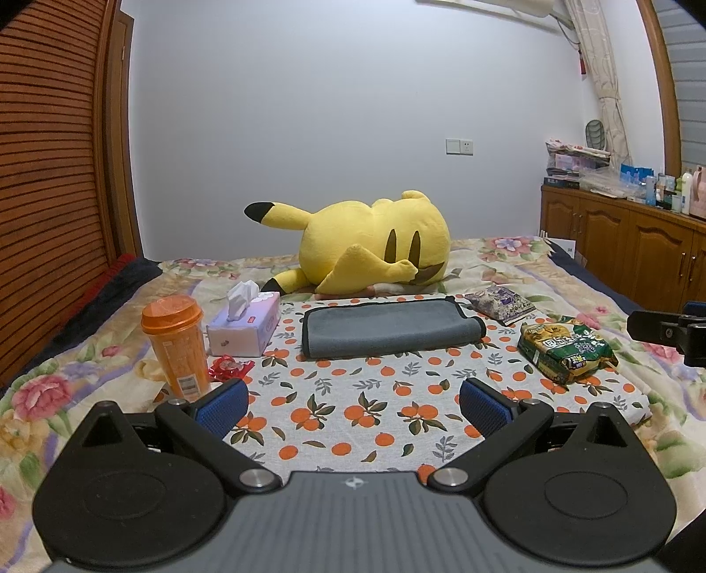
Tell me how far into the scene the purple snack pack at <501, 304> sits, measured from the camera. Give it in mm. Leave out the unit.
613

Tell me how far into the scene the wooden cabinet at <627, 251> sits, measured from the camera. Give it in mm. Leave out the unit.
1145

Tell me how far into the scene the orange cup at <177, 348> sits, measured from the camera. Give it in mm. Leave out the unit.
356

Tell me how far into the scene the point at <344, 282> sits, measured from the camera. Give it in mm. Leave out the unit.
755

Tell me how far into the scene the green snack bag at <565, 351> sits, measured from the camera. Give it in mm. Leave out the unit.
414

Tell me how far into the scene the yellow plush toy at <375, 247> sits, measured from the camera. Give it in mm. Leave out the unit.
794

